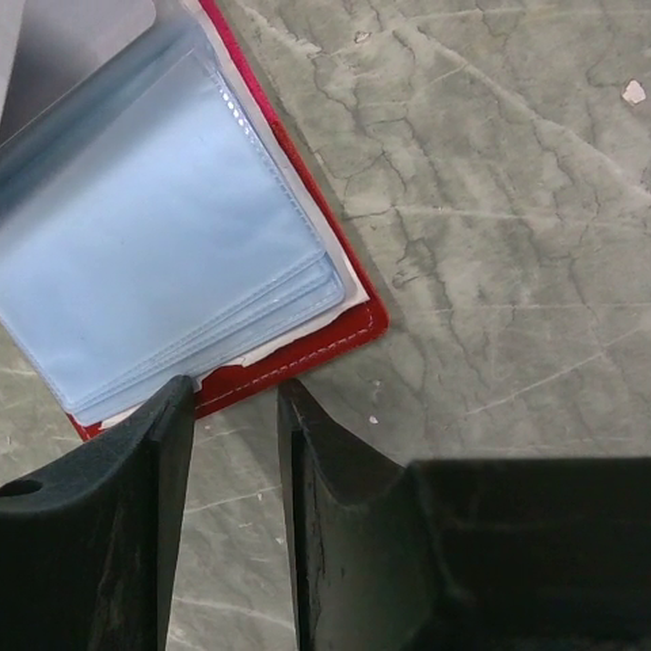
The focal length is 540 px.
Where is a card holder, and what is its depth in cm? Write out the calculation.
Pixel: (141, 244)
Edges: (55, 110), (208, 363)
Span in pixels = √((208 - 55)² + (363 - 110)²) = 296 px
Physical span ≈ 7.3 cm
Distance = focal length × physical span / span in pixels = 540 × 7.3 / 296 = 13.3 cm
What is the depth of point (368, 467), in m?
0.081
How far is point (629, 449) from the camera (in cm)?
13.4
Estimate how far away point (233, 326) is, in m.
0.136
